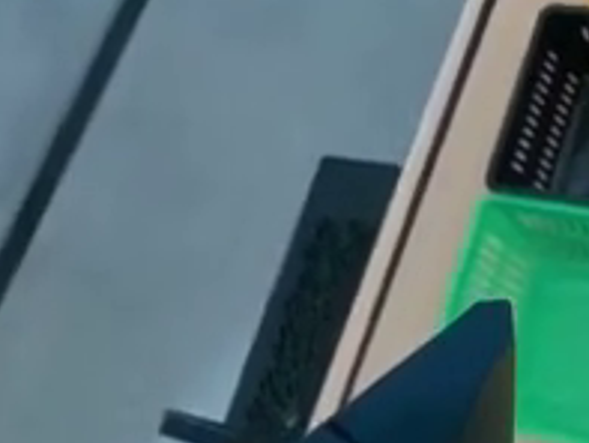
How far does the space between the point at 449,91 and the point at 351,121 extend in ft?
3.773

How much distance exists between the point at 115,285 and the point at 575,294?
4.846 feet

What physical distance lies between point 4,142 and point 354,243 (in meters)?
1.427

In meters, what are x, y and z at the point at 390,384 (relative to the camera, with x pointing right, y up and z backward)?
(0.008, -0.014, -0.084)

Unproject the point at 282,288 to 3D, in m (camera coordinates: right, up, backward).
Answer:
(-0.007, -0.067, -1.013)

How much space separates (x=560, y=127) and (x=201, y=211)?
54.02 inches

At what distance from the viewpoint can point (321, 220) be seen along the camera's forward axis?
3.338 feet

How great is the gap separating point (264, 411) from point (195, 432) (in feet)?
1.698

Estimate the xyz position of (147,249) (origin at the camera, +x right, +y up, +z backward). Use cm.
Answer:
(-25.2, -5.0, -190.9)

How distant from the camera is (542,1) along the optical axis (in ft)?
1.965

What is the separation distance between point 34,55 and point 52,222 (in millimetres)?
456

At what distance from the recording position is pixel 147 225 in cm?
193.4

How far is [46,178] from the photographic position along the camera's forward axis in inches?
83.81

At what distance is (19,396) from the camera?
1.927m

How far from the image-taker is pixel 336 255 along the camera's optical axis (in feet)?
3.253

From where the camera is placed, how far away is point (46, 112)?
2215mm

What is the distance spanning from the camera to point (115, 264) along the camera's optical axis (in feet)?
6.342

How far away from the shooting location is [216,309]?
176.8cm

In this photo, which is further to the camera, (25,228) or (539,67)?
(25,228)
